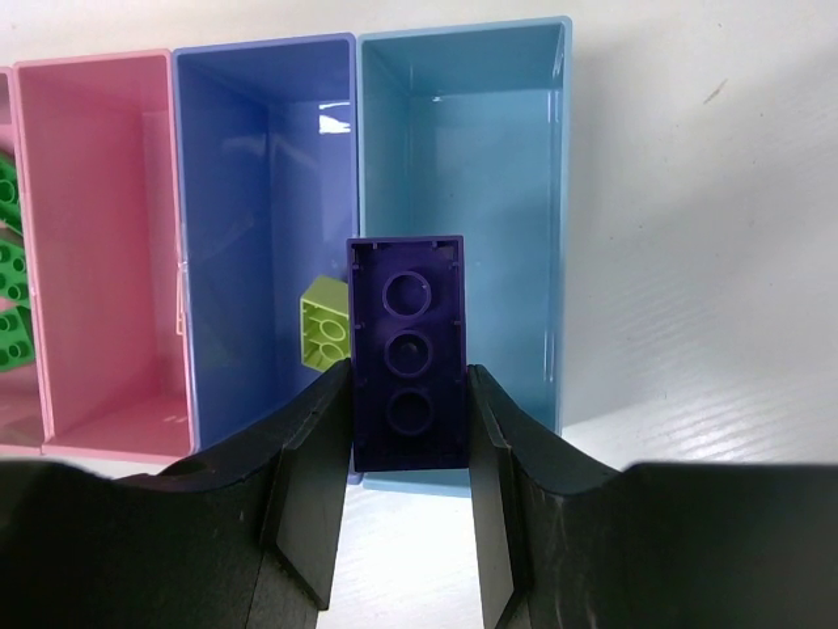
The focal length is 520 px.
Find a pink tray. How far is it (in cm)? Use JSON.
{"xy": [97, 123], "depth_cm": 24.5}
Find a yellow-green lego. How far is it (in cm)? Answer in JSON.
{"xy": [324, 304], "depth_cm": 23.0}
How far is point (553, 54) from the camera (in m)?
0.19
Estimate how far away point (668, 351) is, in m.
0.24
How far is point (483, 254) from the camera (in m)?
0.25
